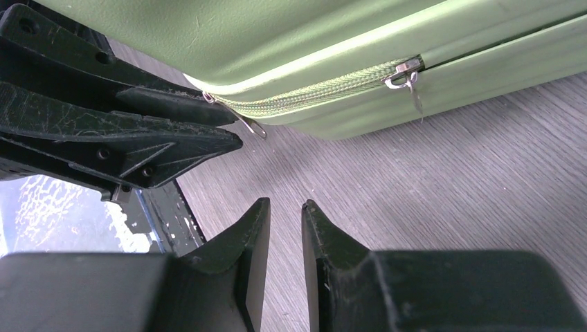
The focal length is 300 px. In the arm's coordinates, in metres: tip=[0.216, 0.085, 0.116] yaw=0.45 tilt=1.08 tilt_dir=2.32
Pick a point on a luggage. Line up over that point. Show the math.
Luggage: pixel (292, 60)
Going straight down, the gripper lands at: (350, 207)
Gap right in the image: about 0.027 m (measured in the arm's xy plane; from this camera angle, the point appears left of the landing spot)
Gap up in the image: about 0.050 m
Image right, in the arm's axes = (cos(yaw), sin(yaw)) = (cos(0.45), sin(0.45)) = (0.900, 0.435)
Image up, in the arm's axes = (-sin(yaw), cos(yaw)) = (-0.435, 0.900)
Move = gap right * image right + gap up * image up = 0.027 * (0.900, 0.435) + 0.050 * (-0.435, 0.900) = (0.003, 0.057) m
Goal = tip + move = (0.216, 0.085) + (0.003, 0.057) = (0.219, 0.142) m
Length of the move = sqrt(0.003^2 + 0.057^2) = 0.057 m
Lined up already (within 0.02 m)? 0.057 >= 0.02, so no
